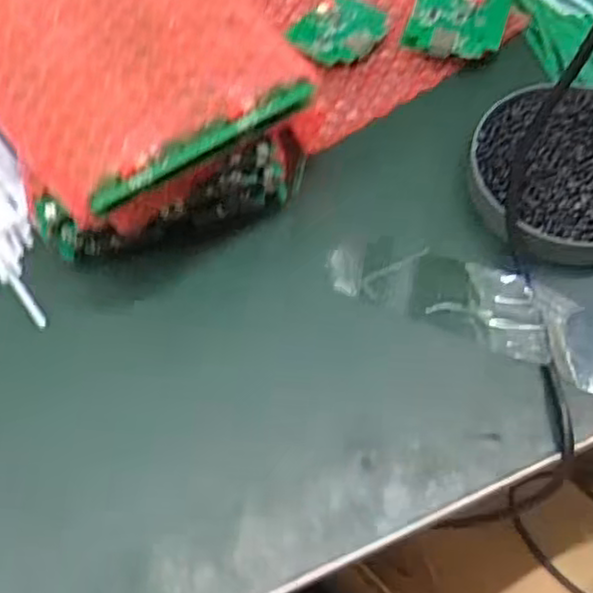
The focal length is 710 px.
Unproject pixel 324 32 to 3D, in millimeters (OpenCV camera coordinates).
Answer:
(19, -175, 473)

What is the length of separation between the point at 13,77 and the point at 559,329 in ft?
0.97

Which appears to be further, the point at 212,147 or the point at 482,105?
the point at 482,105

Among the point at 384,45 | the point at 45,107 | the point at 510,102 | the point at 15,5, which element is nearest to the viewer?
the point at 45,107

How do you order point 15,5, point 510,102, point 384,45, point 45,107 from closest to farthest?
point 45,107 < point 15,5 < point 510,102 < point 384,45

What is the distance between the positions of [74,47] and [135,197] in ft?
0.29

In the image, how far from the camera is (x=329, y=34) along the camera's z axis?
1.549ft

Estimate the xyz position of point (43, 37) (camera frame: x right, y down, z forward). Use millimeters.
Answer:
(-125, -128, 356)

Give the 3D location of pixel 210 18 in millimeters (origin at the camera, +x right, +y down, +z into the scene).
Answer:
(-44, -142, 365)

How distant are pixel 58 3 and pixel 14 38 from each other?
3.5 centimetres

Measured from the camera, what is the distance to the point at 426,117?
0.45 m

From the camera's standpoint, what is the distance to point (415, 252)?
400 millimetres

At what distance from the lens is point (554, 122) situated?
41.5 centimetres

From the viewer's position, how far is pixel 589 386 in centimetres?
50.1

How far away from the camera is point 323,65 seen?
0.46 metres

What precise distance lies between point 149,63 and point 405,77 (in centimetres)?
18.5

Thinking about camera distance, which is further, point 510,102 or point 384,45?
point 384,45

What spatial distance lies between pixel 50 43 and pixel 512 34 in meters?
0.30

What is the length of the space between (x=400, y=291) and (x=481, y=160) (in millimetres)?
94

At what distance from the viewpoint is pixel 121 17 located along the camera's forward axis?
36.2 centimetres

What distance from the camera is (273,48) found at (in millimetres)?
363

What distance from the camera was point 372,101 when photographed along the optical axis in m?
0.45

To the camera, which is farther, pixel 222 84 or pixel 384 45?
pixel 384 45
